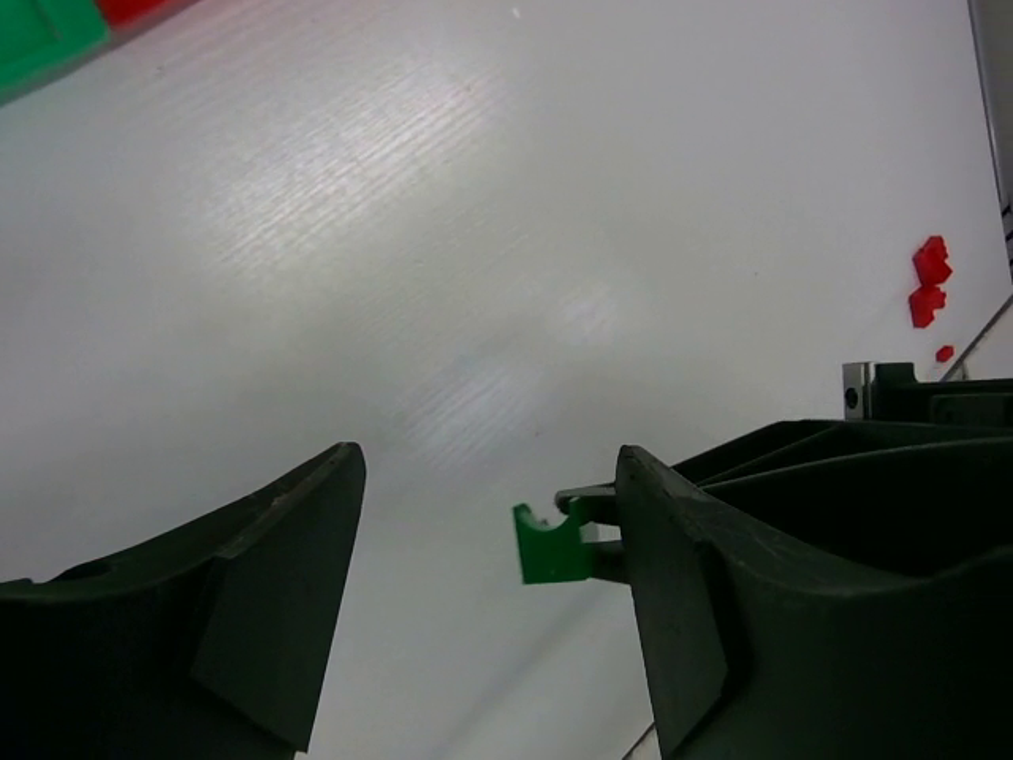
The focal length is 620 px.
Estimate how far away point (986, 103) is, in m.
0.54
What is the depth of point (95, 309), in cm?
24.9
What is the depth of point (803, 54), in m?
0.42
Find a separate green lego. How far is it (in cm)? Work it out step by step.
Position in the image: (554, 553)
Edge pixels: (518, 546), (583, 539)
Size in the image = √((583 − 518)² + (546 − 539)²) = 65 px
Physical size ≈ 1.6 cm
Distance = focal length × physical size ÷ size in the image = 620 × 1.6 ÷ 65 = 15.3 cm
